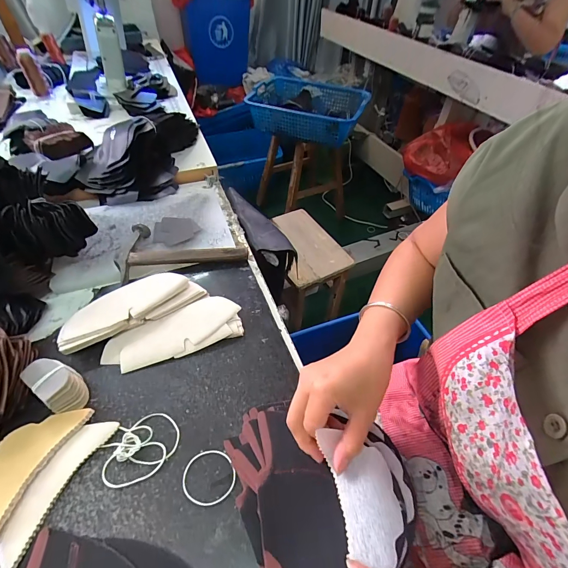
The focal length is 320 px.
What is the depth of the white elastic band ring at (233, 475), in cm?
33.3
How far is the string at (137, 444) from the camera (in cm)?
35.0
